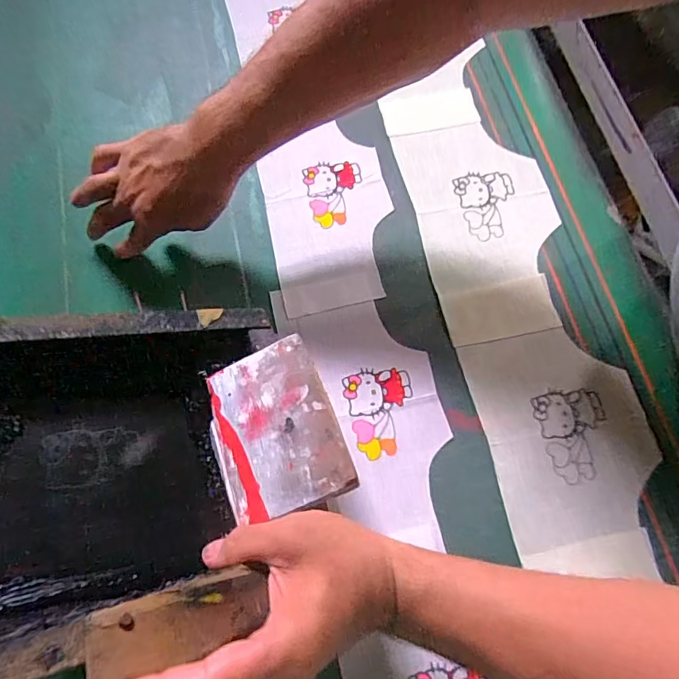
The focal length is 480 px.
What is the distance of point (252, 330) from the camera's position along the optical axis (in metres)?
0.409

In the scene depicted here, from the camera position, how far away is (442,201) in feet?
1.768

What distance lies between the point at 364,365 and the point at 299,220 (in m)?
0.180

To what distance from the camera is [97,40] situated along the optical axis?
0.588 metres

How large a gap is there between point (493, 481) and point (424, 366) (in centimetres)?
12.2

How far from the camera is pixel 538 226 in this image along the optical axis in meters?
0.528

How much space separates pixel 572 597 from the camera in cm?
27.3

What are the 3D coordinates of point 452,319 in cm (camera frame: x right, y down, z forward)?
(11.3, -1.9, 48.7)

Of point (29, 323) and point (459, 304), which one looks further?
point (459, 304)

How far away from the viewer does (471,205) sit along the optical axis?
53.6 cm

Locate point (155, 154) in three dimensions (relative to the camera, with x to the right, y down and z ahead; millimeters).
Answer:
(-163, -163, 425)

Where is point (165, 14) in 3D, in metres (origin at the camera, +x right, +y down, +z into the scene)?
(-0.224, -0.417, 0.623)

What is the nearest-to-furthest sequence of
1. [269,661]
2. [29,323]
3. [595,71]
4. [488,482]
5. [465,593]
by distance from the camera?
1. [269,661]
2. [465,593]
3. [29,323]
4. [488,482]
5. [595,71]

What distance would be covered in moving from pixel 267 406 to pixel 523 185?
0.388 m

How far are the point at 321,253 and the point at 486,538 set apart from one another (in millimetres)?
317

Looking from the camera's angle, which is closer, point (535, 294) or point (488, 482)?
point (488, 482)

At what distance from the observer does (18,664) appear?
23.5 centimetres

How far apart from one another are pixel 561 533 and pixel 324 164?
17.53 inches

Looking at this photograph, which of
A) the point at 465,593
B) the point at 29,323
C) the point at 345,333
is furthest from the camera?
the point at 345,333

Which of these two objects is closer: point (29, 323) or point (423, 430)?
point (29, 323)

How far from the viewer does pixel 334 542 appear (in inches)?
11.27

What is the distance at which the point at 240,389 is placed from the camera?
0.377 meters

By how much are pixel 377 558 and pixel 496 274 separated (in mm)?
331
